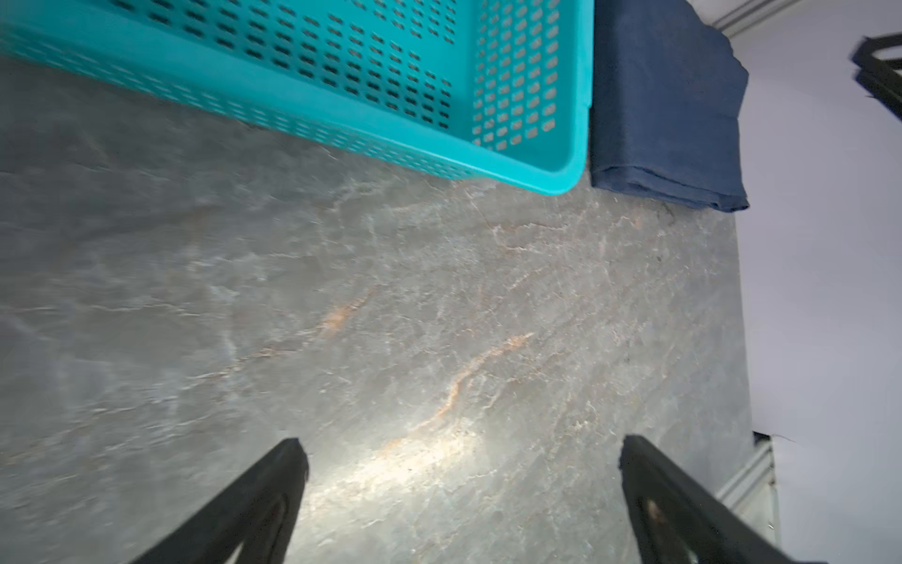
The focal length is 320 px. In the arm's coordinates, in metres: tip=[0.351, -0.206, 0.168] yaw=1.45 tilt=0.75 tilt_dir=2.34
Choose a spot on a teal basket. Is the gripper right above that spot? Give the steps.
Teal basket: pixel (449, 89)
Going straight down, the gripper lands at: (341, 374)
Error right in the picture ≈ 0.078 m
Error up in the picture ≈ 0.217 m
Picture right, in the arm's axes = (cos(yaw), sin(yaw)) = (cos(1.45), sin(1.45)) = (0.121, 0.993)
Picture up, in the arm's axes = (-sin(yaw), cos(yaw)) = (-0.993, 0.121)
Move = error right × picture right + error up × picture up = 0.078 × (0.121, 0.993) + 0.217 × (-0.993, 0.121) = (-0.206, 0.104) m
New position = tip + move = (0.351, -0.206) + (-0.206, 0.104) = (0.145, -0.102) m
Distance to move = √((-0.206)² + 0.104²) = 0.231 m
Lined up (within 0.02 m)? 0.231 ≥ 0.02, so no
